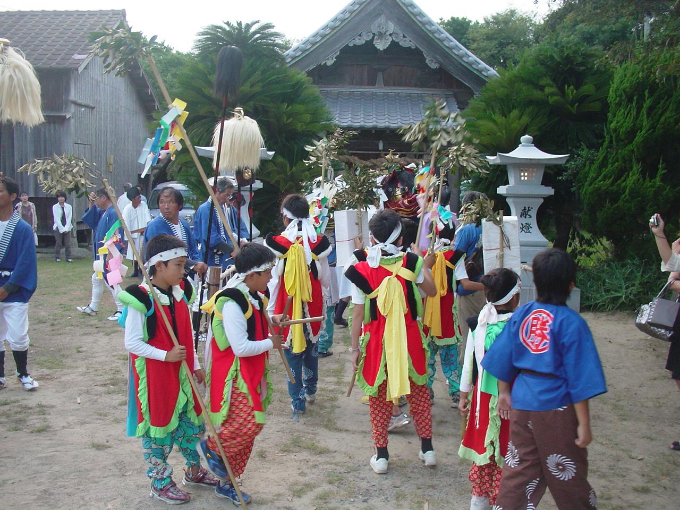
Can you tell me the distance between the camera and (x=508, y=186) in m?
8.13

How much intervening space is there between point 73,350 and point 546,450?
5.74m

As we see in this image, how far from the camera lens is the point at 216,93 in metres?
4.66

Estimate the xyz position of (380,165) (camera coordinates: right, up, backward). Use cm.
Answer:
(40, 90, -638)

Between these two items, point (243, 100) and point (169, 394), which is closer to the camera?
point (169, 394)

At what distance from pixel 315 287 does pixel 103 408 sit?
77.0 inches

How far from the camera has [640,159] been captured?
8203 millimetres

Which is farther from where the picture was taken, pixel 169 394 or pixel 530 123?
pixel 530 123

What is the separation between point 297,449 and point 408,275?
57.5 inches

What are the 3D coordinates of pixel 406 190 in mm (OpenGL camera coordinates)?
(637, 617, -6129)

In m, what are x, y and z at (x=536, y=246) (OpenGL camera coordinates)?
(2.56, 0.11, -8.27)

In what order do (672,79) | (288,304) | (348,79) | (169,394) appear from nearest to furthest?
(169,394), (288,304), (672,79), (348,79)

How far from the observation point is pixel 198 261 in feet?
20.2

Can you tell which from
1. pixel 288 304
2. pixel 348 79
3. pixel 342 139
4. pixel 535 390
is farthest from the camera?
pixel 348 79

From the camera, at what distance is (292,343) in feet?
15.9

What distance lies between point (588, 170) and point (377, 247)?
596cm

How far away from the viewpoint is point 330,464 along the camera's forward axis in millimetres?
4098

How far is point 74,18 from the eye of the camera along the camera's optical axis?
18234 mm

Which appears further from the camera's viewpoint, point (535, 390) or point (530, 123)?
point (530, 123)

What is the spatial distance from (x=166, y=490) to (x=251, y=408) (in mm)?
680

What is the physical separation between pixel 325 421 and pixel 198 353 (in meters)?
2.39

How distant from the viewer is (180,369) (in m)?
3.46

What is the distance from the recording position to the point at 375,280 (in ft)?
12.9
